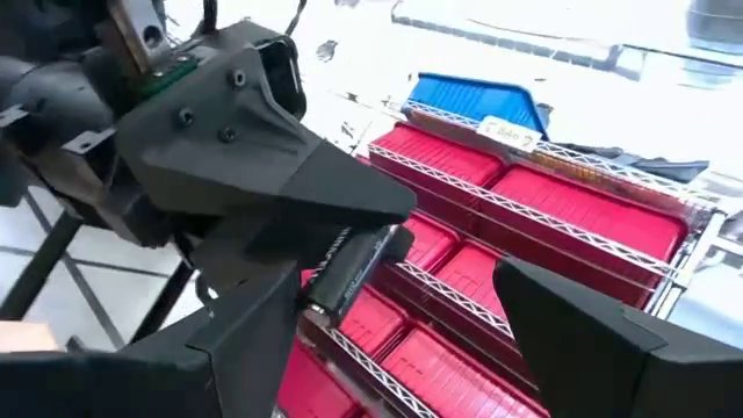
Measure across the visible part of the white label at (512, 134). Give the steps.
Real size ≈ 19.1 cm
Endpoints: (481, 124), (537, 143)
Size in pixels = √((537 − 481)² + (143 − 124)²) = 59 px
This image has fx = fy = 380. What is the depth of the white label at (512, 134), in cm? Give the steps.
Depth = focal length × real size / size in pixels = 380 × 19.1 / 59 = 123.0 cm
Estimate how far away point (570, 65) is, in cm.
209.2
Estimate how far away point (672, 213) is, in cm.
96.4
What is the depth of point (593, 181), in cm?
108.1
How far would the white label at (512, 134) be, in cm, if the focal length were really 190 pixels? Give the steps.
Depth = focal length × real size / size in pixels = 190 × 19.1 / 59 = 61.5 cm
